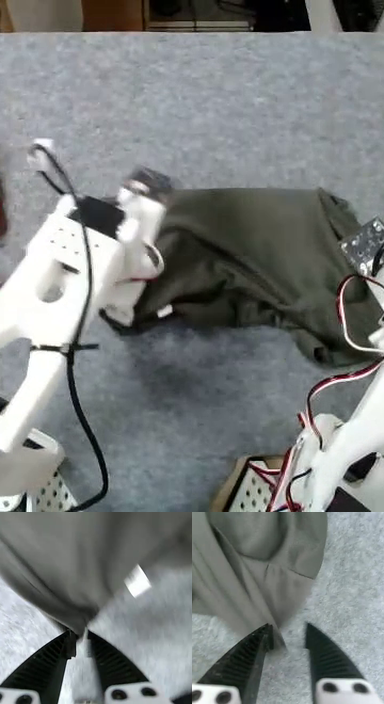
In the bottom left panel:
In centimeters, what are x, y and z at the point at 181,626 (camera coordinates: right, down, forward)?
(8.6, 1.8, 19.0)

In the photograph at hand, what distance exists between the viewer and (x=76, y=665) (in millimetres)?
211

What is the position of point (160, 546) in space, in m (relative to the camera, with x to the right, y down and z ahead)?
(0.050, -0.048, 0.145)

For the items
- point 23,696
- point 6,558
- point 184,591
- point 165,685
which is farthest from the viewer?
point 165,685

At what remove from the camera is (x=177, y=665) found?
216mm

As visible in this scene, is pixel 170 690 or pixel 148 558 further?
pixel 170 690

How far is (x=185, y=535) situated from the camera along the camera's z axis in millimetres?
142

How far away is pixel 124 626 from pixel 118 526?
0.311 ft

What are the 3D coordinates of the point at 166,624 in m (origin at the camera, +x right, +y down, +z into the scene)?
(0.070, 0.017, 0.188)

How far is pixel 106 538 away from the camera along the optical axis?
140 millimetres

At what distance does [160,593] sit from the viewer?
171mm

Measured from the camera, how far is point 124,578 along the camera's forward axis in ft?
0.51

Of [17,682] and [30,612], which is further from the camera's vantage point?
[30,612]

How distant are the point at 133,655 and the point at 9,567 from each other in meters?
0.15

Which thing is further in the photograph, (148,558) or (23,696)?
(148,558)

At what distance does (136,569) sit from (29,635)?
12.5cm

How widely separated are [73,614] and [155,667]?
0.391ft

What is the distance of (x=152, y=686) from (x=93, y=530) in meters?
0.11

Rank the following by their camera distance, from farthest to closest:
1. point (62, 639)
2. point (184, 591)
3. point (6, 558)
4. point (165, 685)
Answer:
point (165, 685) → point (184, 591) → point (6, 558) → point (62, 639)

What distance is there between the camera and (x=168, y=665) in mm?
215

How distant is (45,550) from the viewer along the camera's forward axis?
0.14 m

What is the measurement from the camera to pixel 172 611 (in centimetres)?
18.1

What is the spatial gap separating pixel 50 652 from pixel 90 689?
0.15 metres
